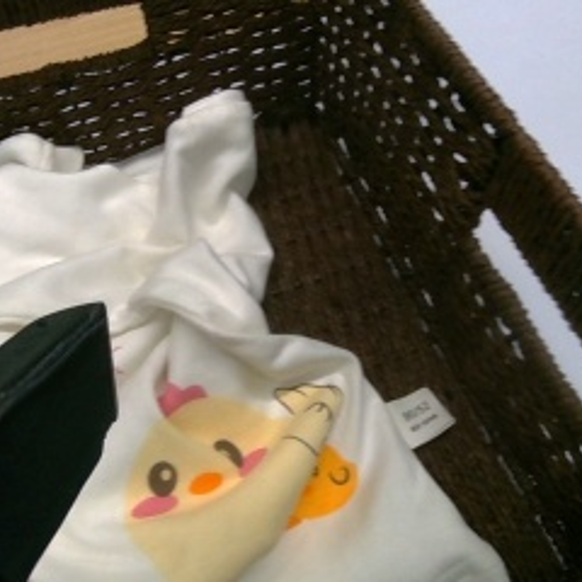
Q1. Which way should the camera pan to push the dark wicker basket at (398,151) further from the centre of the view, right or left?
A1. left

Q2. Suppose a half-photo thumbnail must include the part of the dark wicker basket at (398,151). Which half, right or left, should it show?
A2. right

